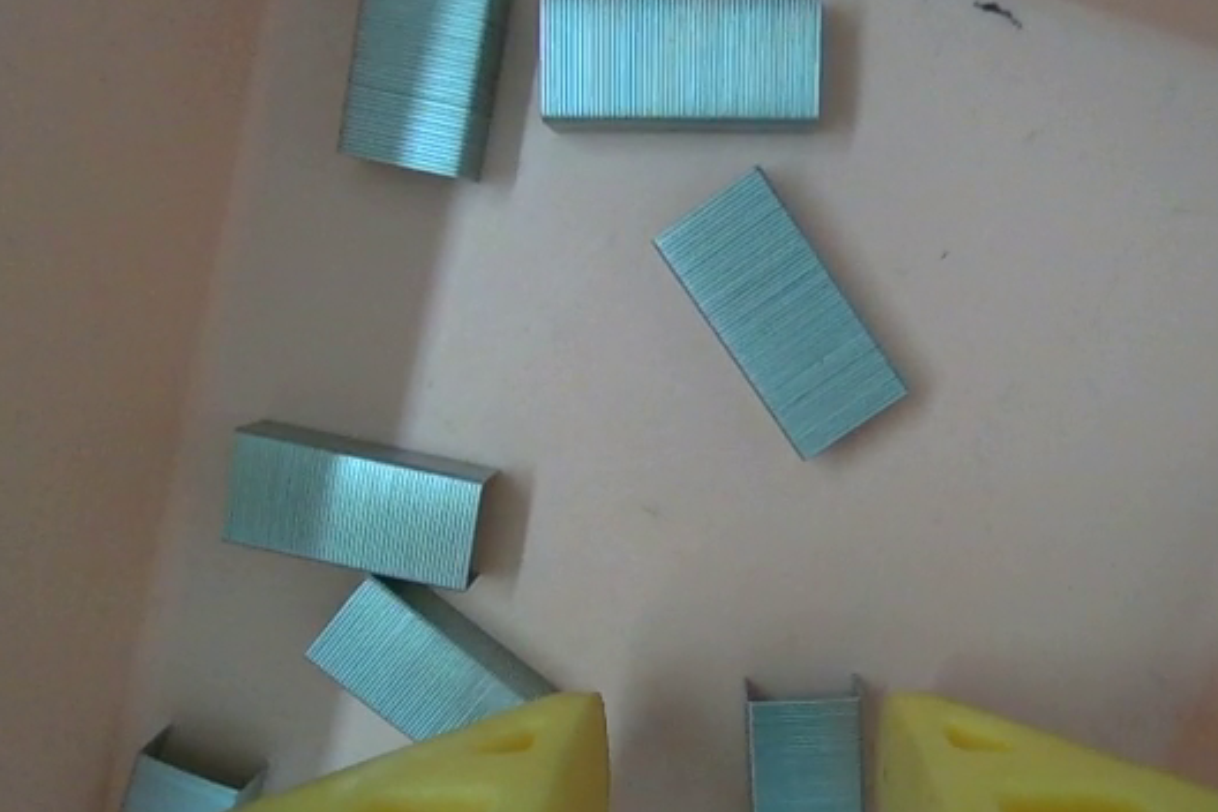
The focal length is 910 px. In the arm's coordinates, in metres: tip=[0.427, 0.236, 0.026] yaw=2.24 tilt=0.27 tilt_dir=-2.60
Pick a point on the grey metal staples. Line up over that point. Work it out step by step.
Grey metal staples: at (783, 310)
Where the gripper would land: (737, 719)
Offset right in the picture ≈ 0.005 m
Offset up in the picture ≈ 0.045 m
Picture right, in the arm's axes = (cos(yaw), sin(yaw)) = (cos(2.24), sin(2.24)) = (-0.620, 0.784)
Picture up, in the arm's axes = (-sin(yaw), cos(yaw)) = (-0.784, -0.620)
Move = offset right × picture right + offset up × picture up = 0.005 × (-0.620, 0.784) + 0.045 × (-0.784, -0.620) = (-0.038, -0.024) m
Target = tip + move = (0.427, 0.236) + (-0.038, -0.024) = (0.389, 0.212) m
Length of the move = √((-0.038)² + (-0.024)²) = 0.045 m
Lined up before moving (within 0.02 m)? 0.045 ≥ 0.02, so no
